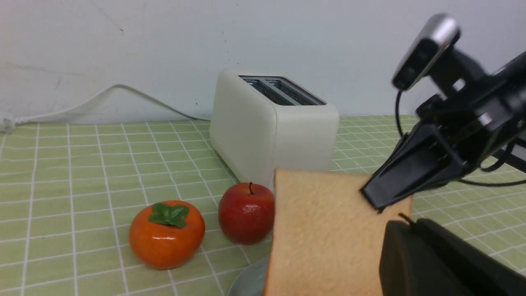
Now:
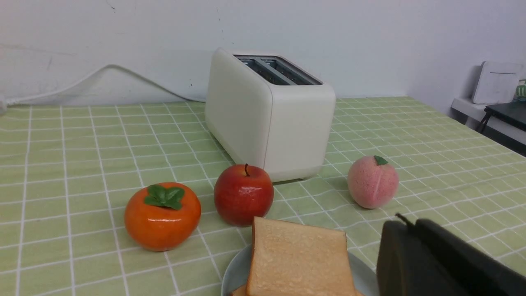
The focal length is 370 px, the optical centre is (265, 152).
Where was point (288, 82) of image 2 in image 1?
[292, 102]
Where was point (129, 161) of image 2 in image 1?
[134, 179]
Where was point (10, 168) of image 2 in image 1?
[16, 186]
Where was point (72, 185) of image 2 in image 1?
[78, 202]
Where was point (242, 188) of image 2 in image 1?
[246, 206]
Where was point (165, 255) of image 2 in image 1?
[169, 273]
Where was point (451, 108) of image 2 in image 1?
hidden
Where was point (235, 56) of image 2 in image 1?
[240, 76]
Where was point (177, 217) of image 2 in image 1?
[181, 235]
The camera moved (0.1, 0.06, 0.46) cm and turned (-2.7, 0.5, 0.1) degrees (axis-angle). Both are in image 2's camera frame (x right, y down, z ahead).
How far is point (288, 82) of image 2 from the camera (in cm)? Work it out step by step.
In image 1: (292, 102)
Lens distortion: small
With the camera's turn undone = (292, 102) rotated by (2.7, -0.5, -0.1) degrees = (289, 84)
Parallax in y = 84 − 82 = 2 px, too small to triangulate
Estimated depth ≈ 53.4 cm
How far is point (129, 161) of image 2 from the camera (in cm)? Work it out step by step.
In image 1: (134, 179)
Lens distortion: small
With the camera's turn undone = (134, 179) rotated by (2.7, -0.5, -0.1) degrees = (131, 162)
Parallax in x = 131 − 129 = 2 px, too small to triangulate
Estimated depth ≈ 56.8 cm
